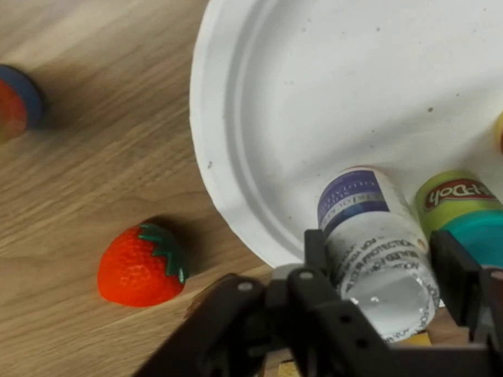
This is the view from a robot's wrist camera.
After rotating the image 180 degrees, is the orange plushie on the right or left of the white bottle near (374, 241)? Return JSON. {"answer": "right"}
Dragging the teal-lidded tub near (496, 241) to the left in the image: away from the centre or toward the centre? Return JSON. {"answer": "toward the centre"}
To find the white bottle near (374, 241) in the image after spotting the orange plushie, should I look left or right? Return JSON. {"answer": "right"}
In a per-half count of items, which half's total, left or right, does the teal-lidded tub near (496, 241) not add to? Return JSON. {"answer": "left"}
